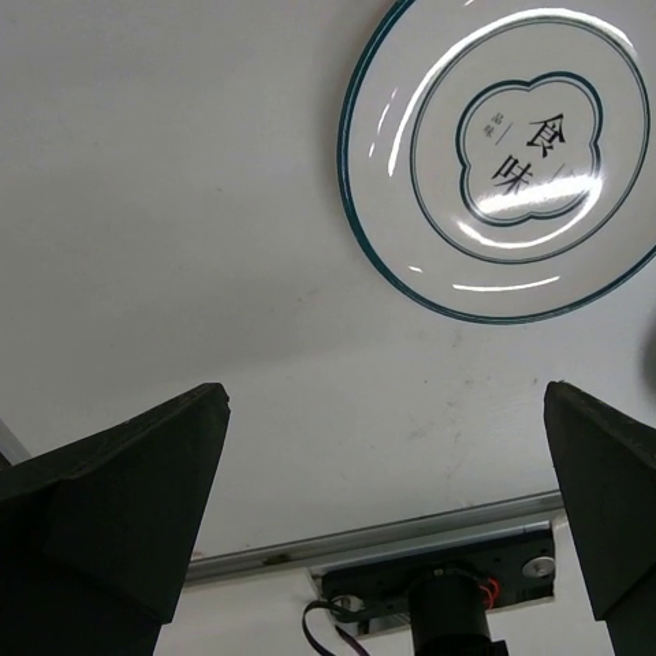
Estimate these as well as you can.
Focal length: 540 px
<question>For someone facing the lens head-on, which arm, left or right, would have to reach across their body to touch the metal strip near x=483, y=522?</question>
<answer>right</answer>
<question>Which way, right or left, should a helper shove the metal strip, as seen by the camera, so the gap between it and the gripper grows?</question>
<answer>right</answer>
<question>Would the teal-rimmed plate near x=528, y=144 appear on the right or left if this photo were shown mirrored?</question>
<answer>left</answer>
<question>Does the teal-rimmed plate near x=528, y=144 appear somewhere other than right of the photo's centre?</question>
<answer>no</answer>
